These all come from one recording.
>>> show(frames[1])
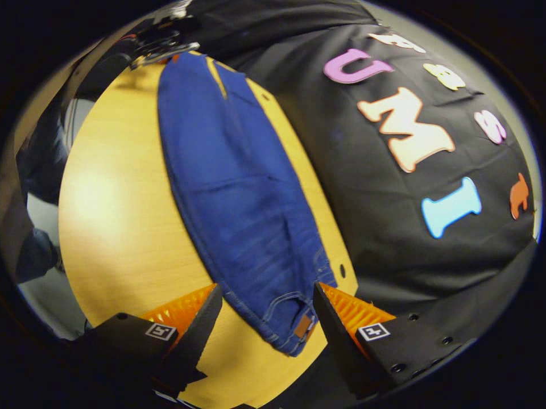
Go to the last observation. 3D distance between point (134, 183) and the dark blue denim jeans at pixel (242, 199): 17 centimeters
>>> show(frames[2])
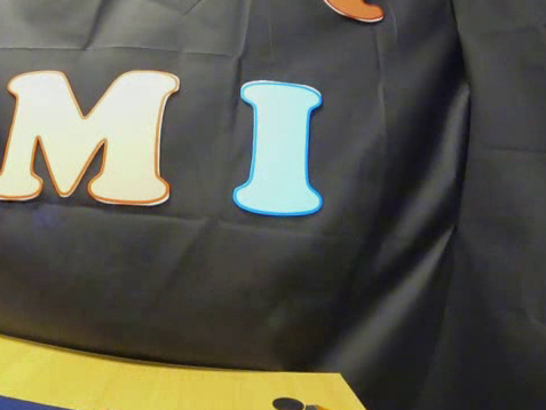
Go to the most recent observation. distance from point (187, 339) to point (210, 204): 29 centimeters
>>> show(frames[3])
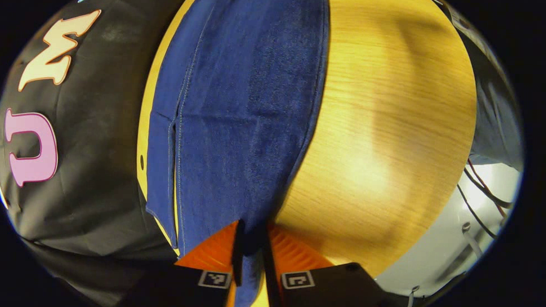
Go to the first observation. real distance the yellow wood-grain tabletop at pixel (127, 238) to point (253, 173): 25 centimeters
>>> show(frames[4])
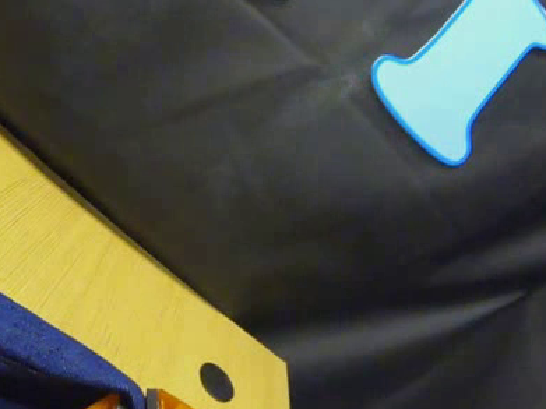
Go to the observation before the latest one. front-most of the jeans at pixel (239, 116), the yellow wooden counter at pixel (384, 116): the yellow wooden counter
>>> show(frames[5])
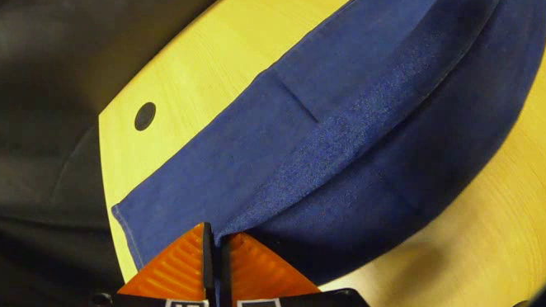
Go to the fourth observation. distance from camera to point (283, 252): 55 centimeters
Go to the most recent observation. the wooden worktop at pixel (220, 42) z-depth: 39 centimeters
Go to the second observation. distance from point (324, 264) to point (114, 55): 60 centimeters
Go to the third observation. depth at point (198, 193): 19 centimeters
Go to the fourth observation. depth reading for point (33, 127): 43 centimeters
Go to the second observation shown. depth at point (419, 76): 74 centimeters
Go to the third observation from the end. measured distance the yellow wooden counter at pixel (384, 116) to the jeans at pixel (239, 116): 11 centimeters
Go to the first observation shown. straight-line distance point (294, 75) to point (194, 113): 72 centimeters
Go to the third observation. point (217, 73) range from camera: 17 centimeters
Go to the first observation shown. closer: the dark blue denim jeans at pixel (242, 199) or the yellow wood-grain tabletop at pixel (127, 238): the yellow wood-grain tabletop
